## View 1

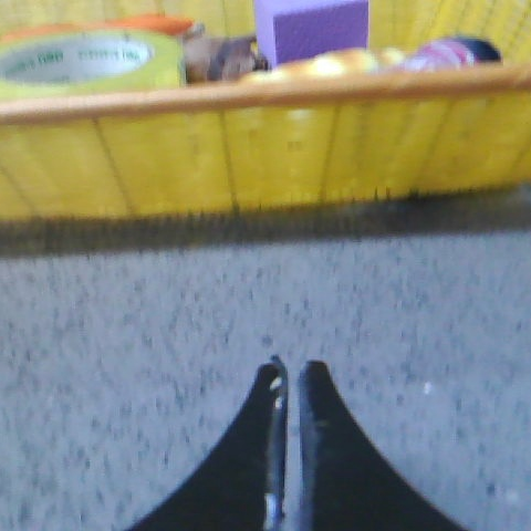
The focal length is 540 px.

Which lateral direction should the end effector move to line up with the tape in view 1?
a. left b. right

a. left

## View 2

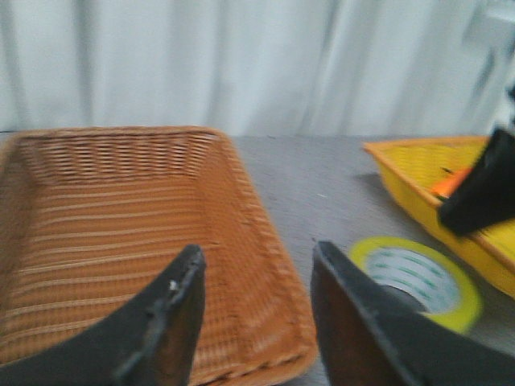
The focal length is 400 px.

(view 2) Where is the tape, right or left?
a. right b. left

a. right

